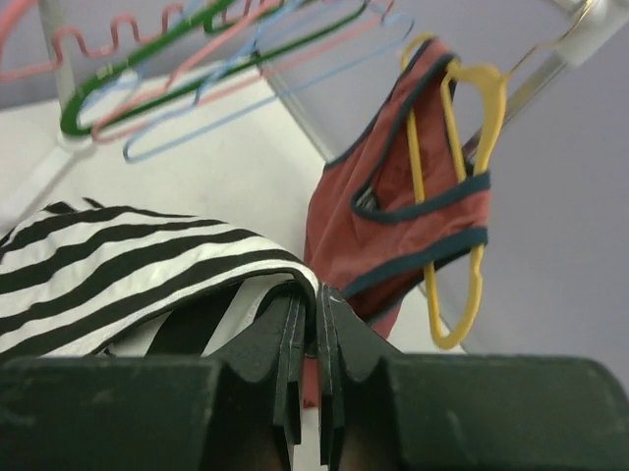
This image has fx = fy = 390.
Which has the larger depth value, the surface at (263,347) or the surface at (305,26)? the surface at (305,26)
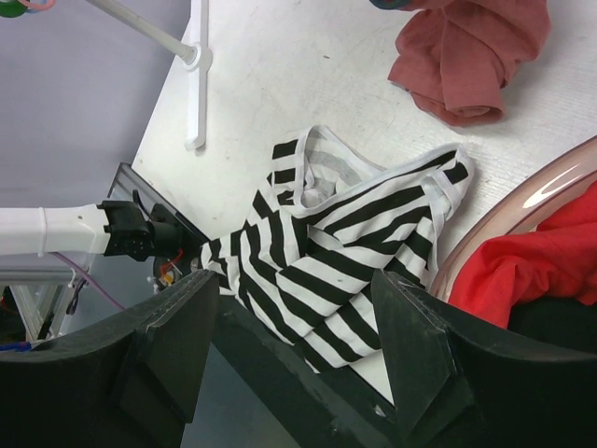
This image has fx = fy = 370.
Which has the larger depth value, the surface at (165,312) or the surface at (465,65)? the surface at (465,65)
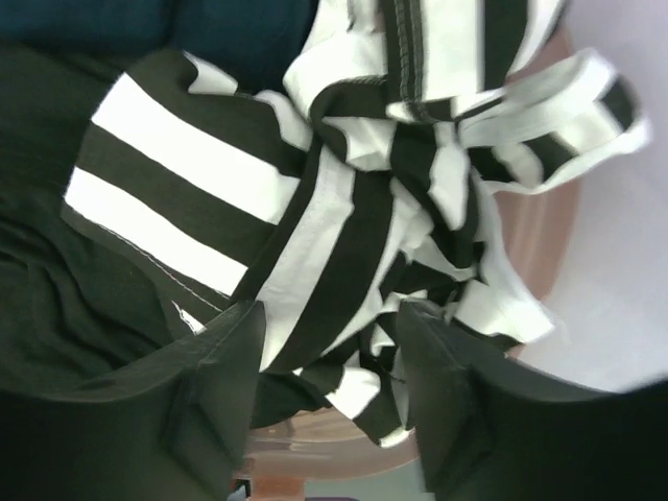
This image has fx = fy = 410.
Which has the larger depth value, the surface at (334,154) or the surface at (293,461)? the surface at (293,461)
